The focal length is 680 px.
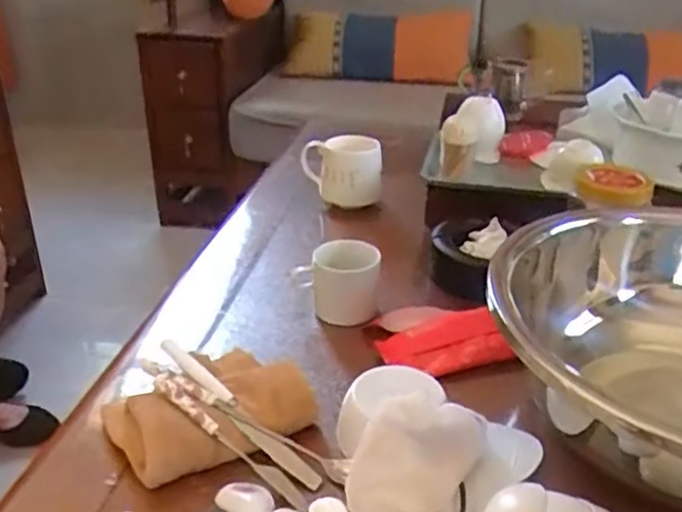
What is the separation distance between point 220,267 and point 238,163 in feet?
2.959

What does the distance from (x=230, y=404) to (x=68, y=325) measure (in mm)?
1250

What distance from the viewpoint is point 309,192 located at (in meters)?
1.051

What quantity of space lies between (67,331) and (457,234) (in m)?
1.192

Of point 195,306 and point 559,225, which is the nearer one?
point 559,225

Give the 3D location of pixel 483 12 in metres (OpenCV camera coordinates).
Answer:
(0.488, -0.832, 2.342)

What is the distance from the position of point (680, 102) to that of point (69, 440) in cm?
81.1

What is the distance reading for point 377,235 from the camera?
1004 mm

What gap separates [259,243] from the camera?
0.896m

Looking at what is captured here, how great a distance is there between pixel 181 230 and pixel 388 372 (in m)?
1.562

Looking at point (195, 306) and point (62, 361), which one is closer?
point (195, 306)

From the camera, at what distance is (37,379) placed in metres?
1.668

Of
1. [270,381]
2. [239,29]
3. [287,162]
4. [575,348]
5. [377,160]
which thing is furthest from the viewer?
[239,29]

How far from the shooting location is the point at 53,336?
1.668 metres

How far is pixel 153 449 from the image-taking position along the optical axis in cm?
51.8

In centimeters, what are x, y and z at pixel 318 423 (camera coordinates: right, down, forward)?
(-2.0, 14.5, 59.0)

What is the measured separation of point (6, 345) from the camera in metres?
1.626

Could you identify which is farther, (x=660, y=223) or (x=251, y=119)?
(x=251, y=119)

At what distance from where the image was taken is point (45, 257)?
64.42 inches

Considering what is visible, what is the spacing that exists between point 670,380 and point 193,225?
1646 millimetres

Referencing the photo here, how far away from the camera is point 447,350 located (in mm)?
660

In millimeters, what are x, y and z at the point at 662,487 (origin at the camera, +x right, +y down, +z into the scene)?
(231, 166, 484)

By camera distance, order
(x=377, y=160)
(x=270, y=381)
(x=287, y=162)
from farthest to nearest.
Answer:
(x=287, y=162) → (x=377, y=160) → (x=270, y=381)
